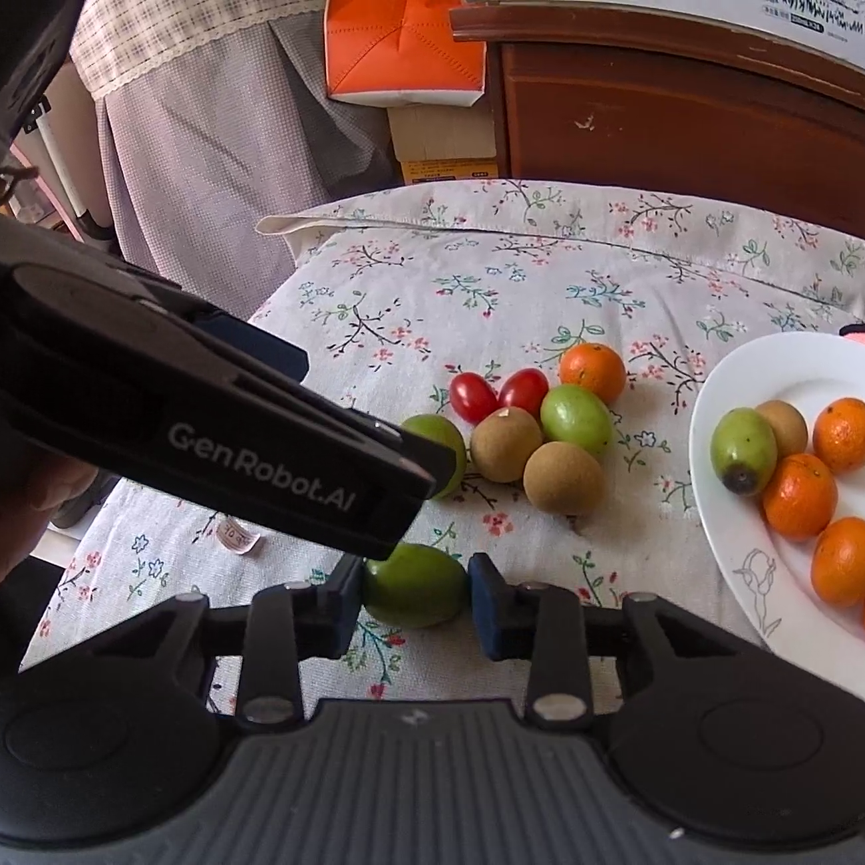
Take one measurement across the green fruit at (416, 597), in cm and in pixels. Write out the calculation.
Physical size ≈ 2.5 cm
Edge pixels: (416, 543), (416, 629)
Size in pixels = 629 − 543 = 86 px
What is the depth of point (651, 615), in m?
0.078
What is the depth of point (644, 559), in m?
0.164
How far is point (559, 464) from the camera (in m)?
0.167
